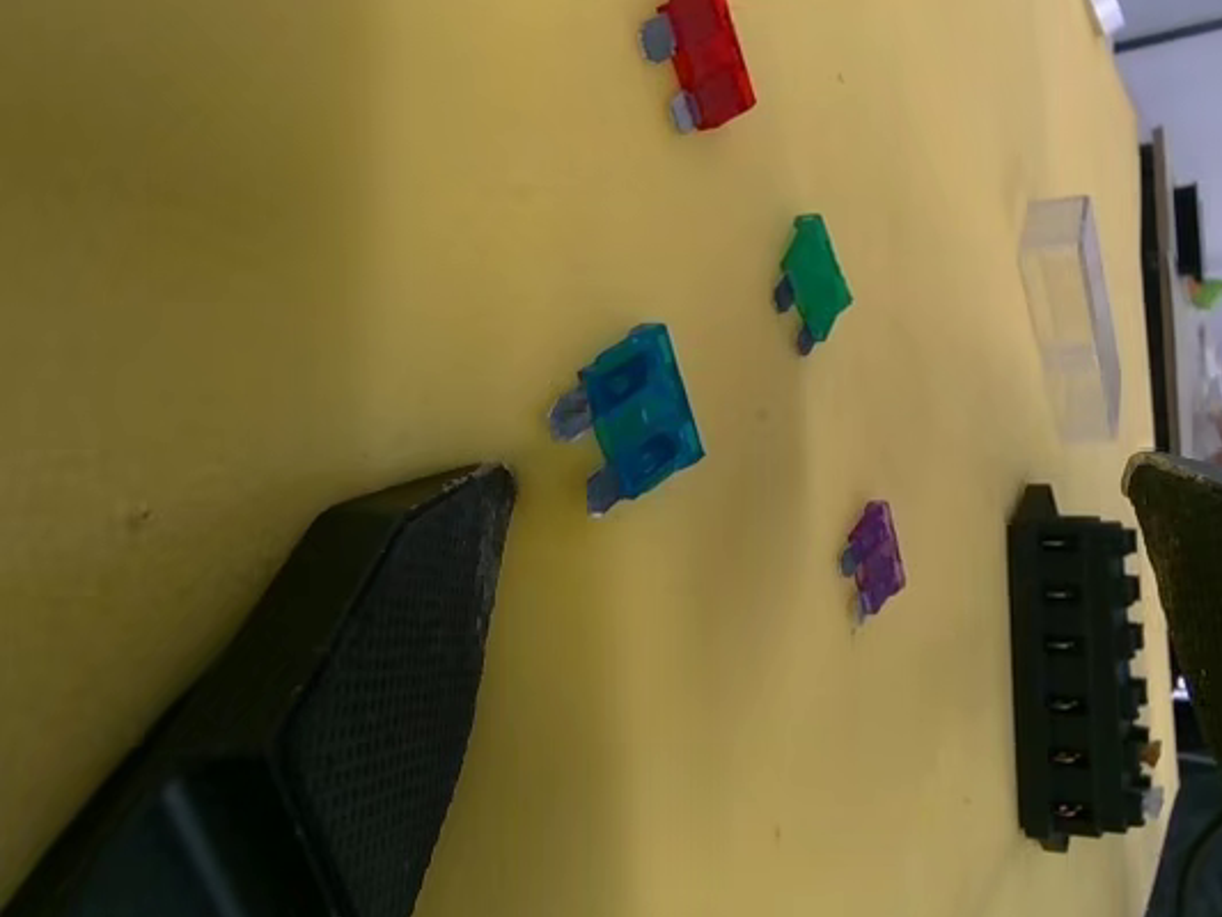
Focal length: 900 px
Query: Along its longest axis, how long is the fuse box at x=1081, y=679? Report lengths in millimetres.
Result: 92
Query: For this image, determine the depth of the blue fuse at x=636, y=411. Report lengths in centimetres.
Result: 10.7
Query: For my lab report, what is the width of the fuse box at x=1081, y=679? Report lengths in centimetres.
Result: 3.4
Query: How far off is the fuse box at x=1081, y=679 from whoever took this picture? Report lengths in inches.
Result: 10.1
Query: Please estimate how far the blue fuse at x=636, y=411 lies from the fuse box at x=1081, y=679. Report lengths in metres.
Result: 0.204
